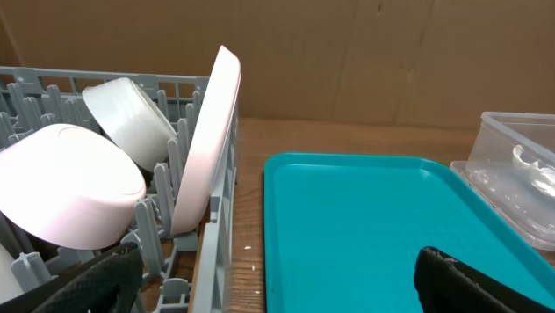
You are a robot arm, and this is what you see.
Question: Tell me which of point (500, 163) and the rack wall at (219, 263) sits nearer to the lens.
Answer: the rack wall at (219, 263)

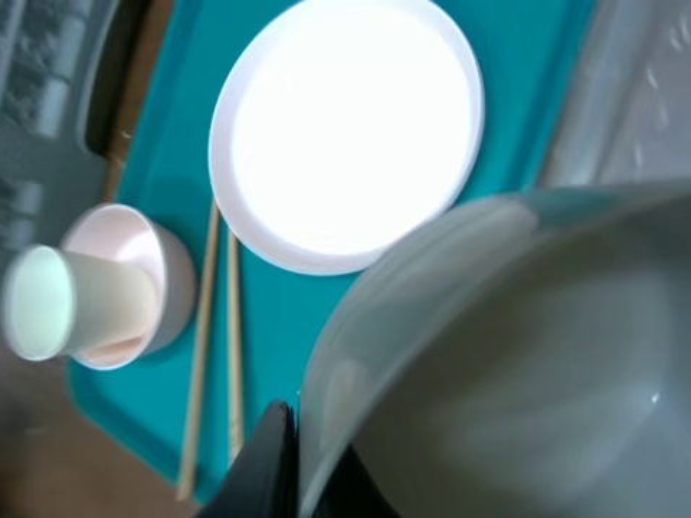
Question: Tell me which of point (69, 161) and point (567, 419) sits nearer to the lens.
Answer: point (567, 419)

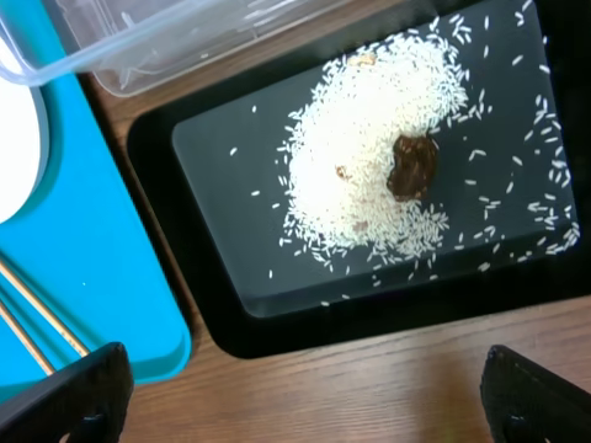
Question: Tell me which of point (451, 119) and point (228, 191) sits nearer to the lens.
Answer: point (451, 119)

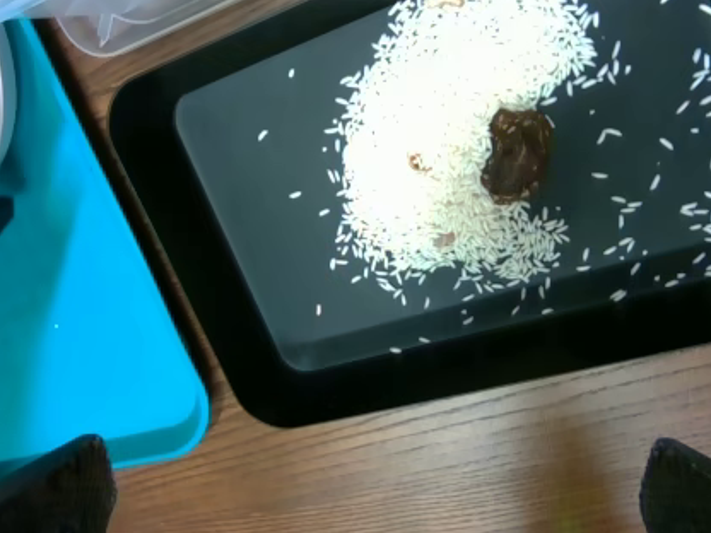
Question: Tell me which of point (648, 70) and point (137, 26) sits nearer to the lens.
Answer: point (648, 70)

